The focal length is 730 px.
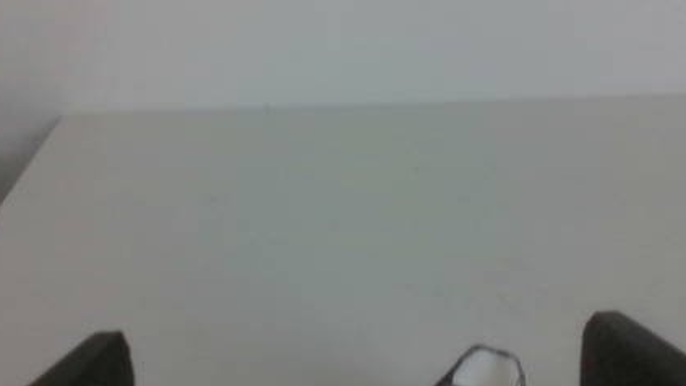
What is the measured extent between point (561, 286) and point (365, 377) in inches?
5.29

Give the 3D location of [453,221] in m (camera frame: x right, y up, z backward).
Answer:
(0.072, -0.019, -0.483)

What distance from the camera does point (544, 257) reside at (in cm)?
44.6

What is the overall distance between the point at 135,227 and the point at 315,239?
11.9cm

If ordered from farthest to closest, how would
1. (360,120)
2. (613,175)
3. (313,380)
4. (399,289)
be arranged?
(360,120), (613,175), (399,289), (313,380)

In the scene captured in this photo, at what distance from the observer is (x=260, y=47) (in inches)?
24.33

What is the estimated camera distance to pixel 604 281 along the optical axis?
0.42m

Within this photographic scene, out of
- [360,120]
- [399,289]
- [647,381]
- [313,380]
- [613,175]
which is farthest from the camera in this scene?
[360,120]

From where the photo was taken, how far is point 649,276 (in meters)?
0.43

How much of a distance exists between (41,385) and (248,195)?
42.2cm

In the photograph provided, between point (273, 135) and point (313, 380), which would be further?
point (273, 135)

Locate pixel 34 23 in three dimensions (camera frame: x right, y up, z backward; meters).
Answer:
(-0.250, 0.137, -0.596)

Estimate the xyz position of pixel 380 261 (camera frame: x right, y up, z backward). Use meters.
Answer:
(0.022, -0.042, -0.442)

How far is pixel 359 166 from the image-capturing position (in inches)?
21.96

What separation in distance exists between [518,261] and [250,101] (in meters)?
0.30

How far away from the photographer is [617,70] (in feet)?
2.14

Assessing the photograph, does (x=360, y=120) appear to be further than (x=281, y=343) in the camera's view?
Yes

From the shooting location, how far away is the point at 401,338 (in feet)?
1.25

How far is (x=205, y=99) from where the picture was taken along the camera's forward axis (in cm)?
63.6

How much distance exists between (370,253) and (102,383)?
0.35 meters

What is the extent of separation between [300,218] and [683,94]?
1.305ft

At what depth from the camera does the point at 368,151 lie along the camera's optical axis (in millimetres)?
582
